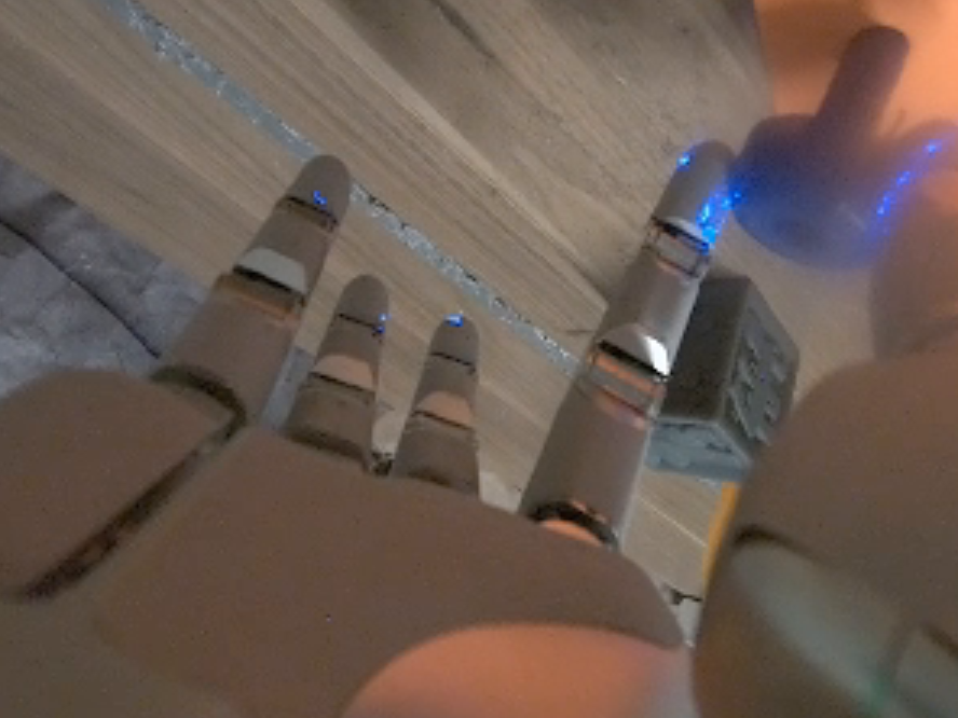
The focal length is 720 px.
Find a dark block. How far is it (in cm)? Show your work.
Position in the image: (733, 383)
Endpoints: (703, 475), (760, 297)
Size in pixels = √((760 - 703)² + (475 - 297)²) = 187 px
True size ≈ 6.3 cm
Distance from the camera = focal length × true size / size in pixels = 720 × 6.3 / 187 = 24.3 cm
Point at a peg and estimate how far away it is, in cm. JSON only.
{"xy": [846, 182], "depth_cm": 12.7}
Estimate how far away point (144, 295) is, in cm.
49.5
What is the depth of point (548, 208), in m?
0.265
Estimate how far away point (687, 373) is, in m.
0.249
